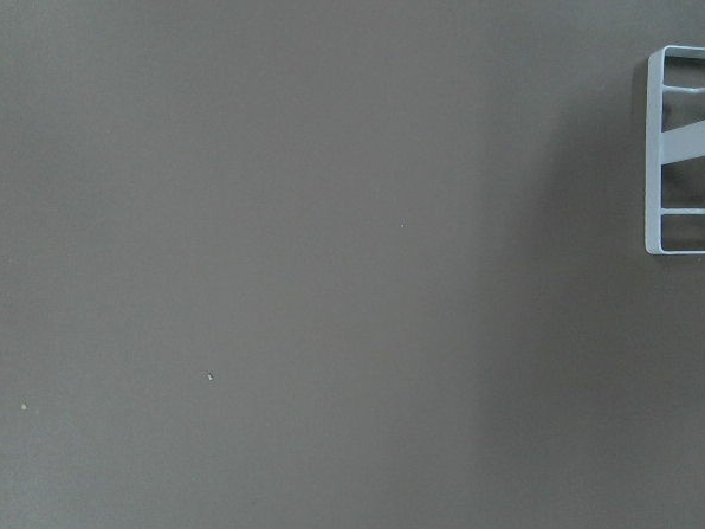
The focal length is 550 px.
Distance of the spot at (46, 265) from the lens? Measure in cm.
Answer:
It's 32.2cm away.
How far does the spot at (380, 81) lie from the point of view of this shot? Measure in cm.
Answer:
I'd estimate 34.3cm.
How far from the camera would you say the spot at (587, 271) is? Measure in cm.
Answer:
Approximately 36.1cm.
What distance separates the spot at (508, 110) from the spot at (480, 288)? Measure in cm.
Answer:
About 11.5cm apart.
Report the depth value at the spot at (282, 436). Measure in cm.
Answer:
33.9cm or so.
Camera-to-spot at (508, 110) range? Measure in cm.
Answer:
About 35.3cm.
